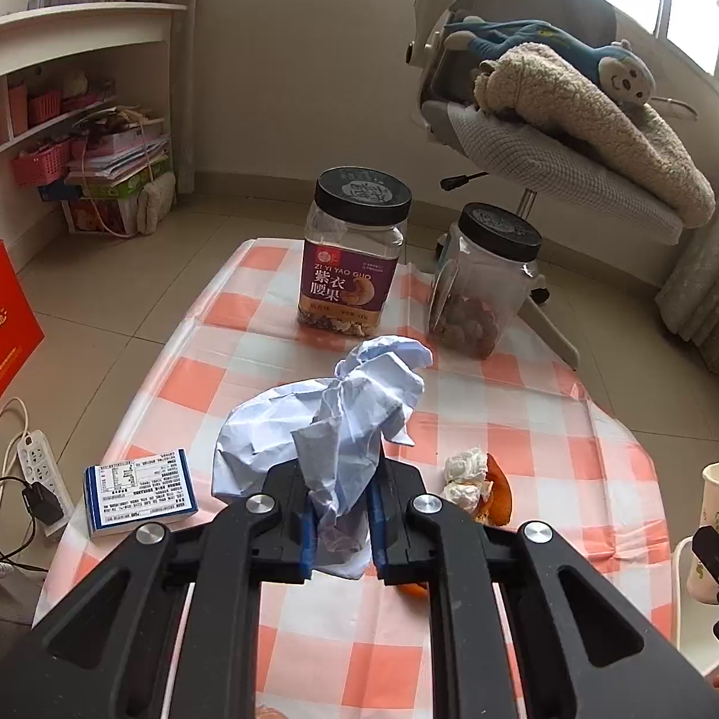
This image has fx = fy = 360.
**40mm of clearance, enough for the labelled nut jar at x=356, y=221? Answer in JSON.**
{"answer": false}

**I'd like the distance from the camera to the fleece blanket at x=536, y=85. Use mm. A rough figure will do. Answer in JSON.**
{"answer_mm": 304}

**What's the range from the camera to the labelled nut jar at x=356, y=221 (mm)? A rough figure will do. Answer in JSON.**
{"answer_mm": 302}

